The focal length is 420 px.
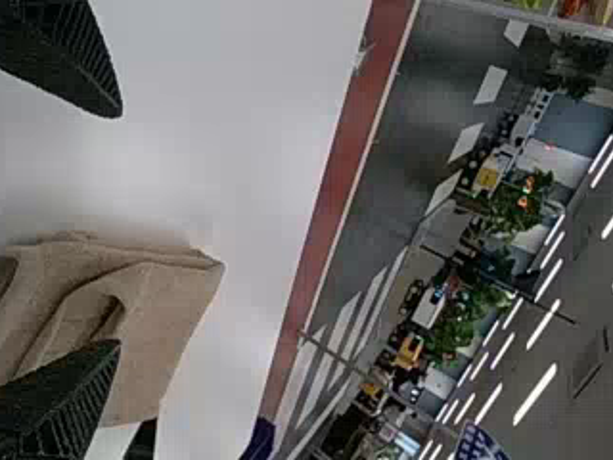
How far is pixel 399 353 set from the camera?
8591 millimetres

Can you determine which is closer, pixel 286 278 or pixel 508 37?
pixel 286 278

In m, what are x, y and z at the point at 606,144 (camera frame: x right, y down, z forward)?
(7.211, -2.059, 10.206)

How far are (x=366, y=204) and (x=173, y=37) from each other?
351.7cm

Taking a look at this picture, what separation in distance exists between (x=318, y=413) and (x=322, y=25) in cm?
670.4

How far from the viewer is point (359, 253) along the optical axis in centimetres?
425.7

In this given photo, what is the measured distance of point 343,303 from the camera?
4633 mm

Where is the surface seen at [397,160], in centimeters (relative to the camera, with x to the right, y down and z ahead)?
(85.3, -66.2, 395.7)

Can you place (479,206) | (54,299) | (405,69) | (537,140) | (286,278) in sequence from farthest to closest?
(537,140), (479,206), (405,69), (286,278), (54,299)

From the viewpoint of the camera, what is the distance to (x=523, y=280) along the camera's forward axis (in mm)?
6635

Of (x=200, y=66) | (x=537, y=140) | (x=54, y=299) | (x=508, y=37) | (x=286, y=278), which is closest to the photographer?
(x=54, y=299)

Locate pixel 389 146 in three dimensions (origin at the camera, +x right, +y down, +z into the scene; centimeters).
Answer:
(71.4, -72.1, 361.2)

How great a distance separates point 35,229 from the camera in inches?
10.60

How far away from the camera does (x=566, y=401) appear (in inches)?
203.36

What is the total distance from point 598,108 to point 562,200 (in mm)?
2395

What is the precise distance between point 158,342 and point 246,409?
20.01 inches

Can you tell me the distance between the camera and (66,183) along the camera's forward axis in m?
0.274

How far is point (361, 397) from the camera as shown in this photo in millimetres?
8622

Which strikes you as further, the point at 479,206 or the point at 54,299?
the point at 479,206

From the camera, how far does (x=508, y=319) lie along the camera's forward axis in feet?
33.344

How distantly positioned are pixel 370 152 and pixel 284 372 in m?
2.291

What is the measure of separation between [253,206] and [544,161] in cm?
1168.7

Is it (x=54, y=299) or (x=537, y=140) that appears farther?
(x=537, y=140)
